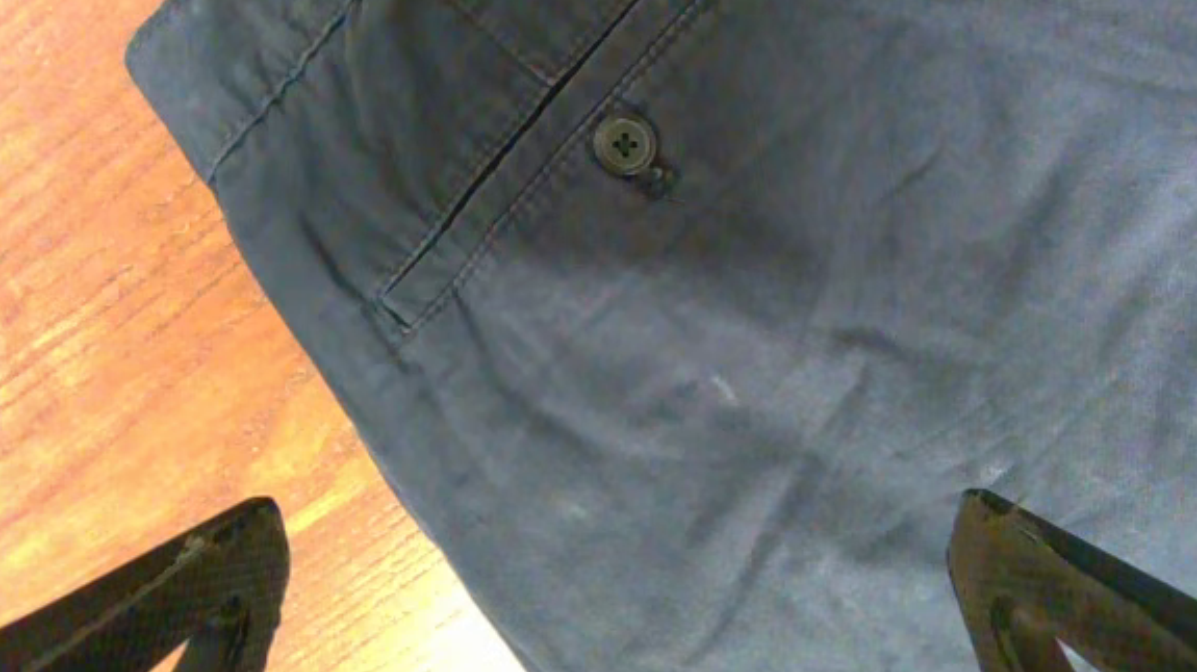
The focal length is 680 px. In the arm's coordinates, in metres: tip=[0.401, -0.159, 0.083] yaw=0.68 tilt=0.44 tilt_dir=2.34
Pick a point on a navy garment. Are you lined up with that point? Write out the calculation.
Navy garment: at (685, 381)
Going straight down, the gripper lands at: (625, 447)
Gap right in the picture ≈ 0.015 m
Gap up in the picture ≈ 0.017 m
Picture right, in the arm's axes = (cos(yaw), sin(yaw)) = (cos(0.68), sin(0.68)) = (0.778, 0.629)
Picture up, in the arm's axes = (-sin(yaw), cos(yaw)) = (-0.629, 0.778)
Move = gap right × picture right + gap up × picture up = 0.015 × (0.778, 0.629) + 0.017 × (-0.629, 0.778) = (0.001, 0.023) m
Target = tip + move = (0.401, -0.159) + (0.001, 0.023) = (0.402, -0.136) m
Distance to move = √(0.001² + 0.023²) = 0.023 m
Lined up (within 0.02 m)? 0.023 ≥ 0.02, so no
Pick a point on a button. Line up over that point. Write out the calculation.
Button: at (625, 136)
Going straight down, the gripper lands at: (625, 447)
Gap right in the picture ≈ 0.000 m
Gap up in the picture ≈ 0.077 m
Picture right, in the arm's axes = (cos(yaw), sin(yaw)) = (cos(0.68), sin(0.68)) = (0.778, 0.629)
Picture up, in the arm's axes = (-sin(yaw), cos(yaw)) = (-0.629, 0.778)
Move = gap right × picture right + gap up × picture up = 0.000 × (0.778, 0.629) + 0.077 × (-0.629, 0.778) = (-0.048, 0.060) m
Target = tip + move = (0.401, -0.159) + (-0.048, 0.060) = (0.353, -0.099) m
Distance to move = √((-0.048)² + 0.060²) = 0.077 m
Lined up before moving (within 0.02 m)? 0.077 ≥ 0.02, so no
